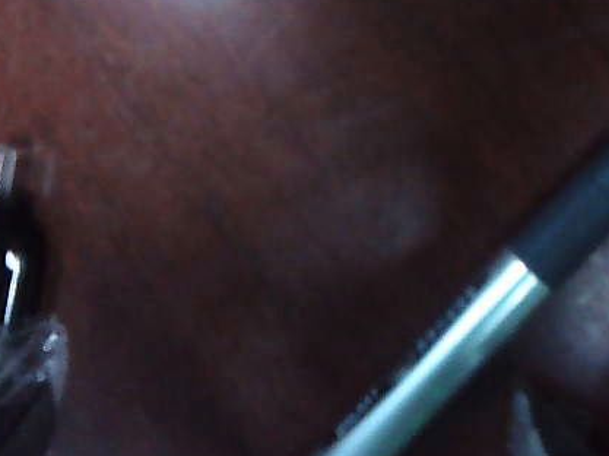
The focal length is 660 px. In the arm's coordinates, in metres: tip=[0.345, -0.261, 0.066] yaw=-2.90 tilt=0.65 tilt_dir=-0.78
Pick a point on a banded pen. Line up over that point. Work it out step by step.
Banded pen: at (478, 333)
Where the gripper would land: (323, 378)
Error right in the picture ≈ 0.027 m
Error up in the picture ≈ 0.012 m
Picture right, in the arm's axes = (cos(yaw), sin(yaw)) = (cos(-2.90), sin(-2.90)) = (-0.971, -0.239)
Picture up, in the arm's axes = (-sin(yaw), cos(yaw)) = (0.239, -0.971)
Move = error right · picture right + error up · picture up = 0.027 · (-0.971, -0.239) + 0.012 · (0.239, -0.971) = (-0.023, -0.018) m
Goal = tip + move = (0.345, -0.261) + (-0.023, -0.018) = (0.322, -0.279) m
Distance to move = √((-0.023)² + (-0.018)²) = 0.029 m
Lined up before moving (within 0.02 m)? 0.029 ≥ 0.02, so no
